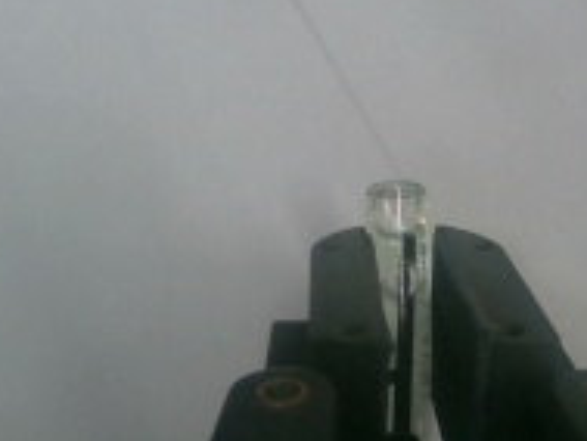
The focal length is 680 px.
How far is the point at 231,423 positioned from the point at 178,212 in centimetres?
8.8

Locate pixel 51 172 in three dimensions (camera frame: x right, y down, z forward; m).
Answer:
(-0.054, -0.011, 0.157)

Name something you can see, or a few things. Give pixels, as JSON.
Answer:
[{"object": "small clear tube", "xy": [395, 212]}]

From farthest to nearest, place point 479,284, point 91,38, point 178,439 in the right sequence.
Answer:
point 91,38 > point 178,439 > point 479,284

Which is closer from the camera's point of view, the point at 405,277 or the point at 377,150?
the point at 405,277

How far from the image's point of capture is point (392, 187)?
0.309ft

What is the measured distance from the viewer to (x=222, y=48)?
0.162 m

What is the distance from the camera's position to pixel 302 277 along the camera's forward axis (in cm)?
13.9

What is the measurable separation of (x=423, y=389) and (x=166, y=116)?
9.5 cm

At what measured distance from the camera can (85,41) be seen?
168 mm

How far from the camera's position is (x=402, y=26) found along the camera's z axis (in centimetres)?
15.6

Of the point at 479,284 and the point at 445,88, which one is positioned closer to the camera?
the point at 479,284

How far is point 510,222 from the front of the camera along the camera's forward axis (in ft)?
0.448

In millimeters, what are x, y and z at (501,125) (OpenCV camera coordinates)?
(45, -20, 144)

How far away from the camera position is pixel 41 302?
14.7 cm

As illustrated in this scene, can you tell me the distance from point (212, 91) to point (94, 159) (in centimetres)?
3.1

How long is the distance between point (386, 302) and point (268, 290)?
52mm

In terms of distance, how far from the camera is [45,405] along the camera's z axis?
139 millimetres
